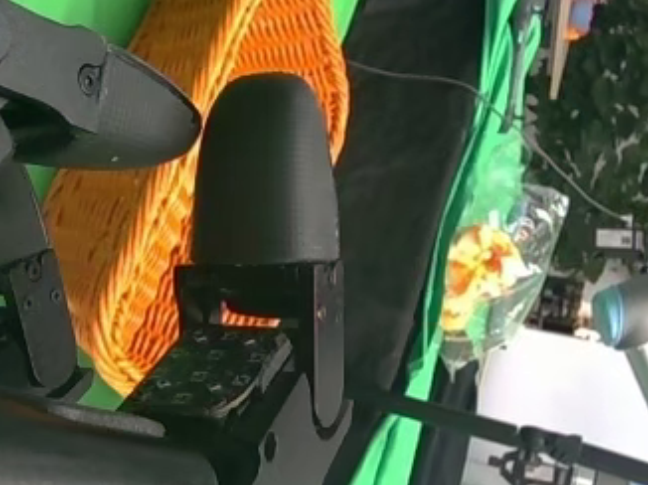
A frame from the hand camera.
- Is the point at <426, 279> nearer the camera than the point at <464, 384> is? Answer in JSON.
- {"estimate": true}
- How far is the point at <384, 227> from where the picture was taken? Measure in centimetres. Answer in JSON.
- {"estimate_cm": 102.8}
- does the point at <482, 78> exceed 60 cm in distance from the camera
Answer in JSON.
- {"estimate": true}
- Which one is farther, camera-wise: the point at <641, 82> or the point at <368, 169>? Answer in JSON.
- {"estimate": "point at <641, 82>"}
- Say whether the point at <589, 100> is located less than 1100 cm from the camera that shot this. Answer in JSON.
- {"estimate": true}
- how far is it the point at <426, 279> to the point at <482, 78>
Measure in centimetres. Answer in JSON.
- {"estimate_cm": 31.2}
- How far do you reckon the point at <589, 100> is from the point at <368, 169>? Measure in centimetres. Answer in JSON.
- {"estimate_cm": 385.9}
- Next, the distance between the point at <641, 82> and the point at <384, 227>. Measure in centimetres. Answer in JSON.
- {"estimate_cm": 404.7}
